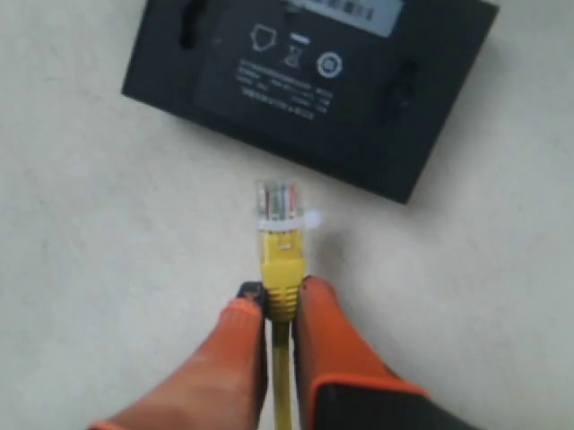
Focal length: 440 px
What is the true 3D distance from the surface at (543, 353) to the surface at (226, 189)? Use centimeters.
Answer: Around 11.3cm.
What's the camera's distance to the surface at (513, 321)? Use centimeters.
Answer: Estimated at 14.0cm.
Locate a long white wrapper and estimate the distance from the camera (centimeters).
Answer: I can't see the long white wrapper here.
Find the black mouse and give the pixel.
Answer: No black mouse in view, so I can't say.
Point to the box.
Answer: (304, 75)
